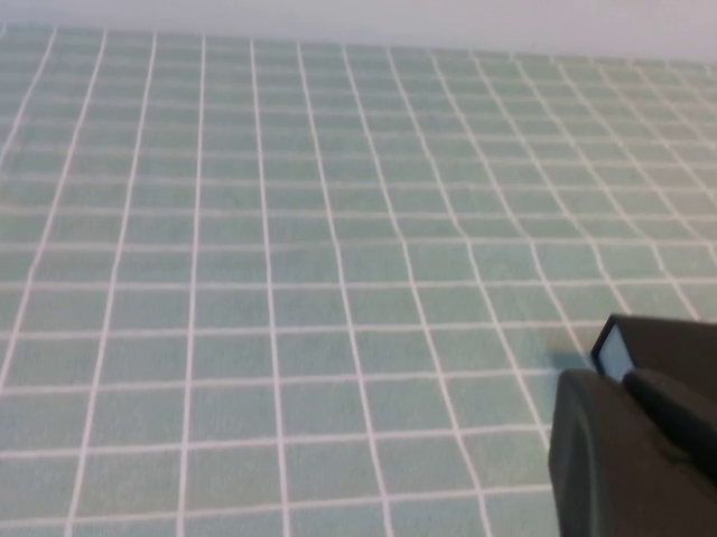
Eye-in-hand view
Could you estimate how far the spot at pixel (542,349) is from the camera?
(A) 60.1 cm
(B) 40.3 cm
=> B
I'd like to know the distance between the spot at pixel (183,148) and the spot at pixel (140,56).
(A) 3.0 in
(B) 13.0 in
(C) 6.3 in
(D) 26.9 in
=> C
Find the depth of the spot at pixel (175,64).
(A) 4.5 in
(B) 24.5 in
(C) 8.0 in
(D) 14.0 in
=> B
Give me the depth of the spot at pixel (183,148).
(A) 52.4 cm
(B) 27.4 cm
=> A
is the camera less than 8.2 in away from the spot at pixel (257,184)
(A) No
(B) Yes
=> A
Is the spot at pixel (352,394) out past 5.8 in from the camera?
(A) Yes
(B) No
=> A
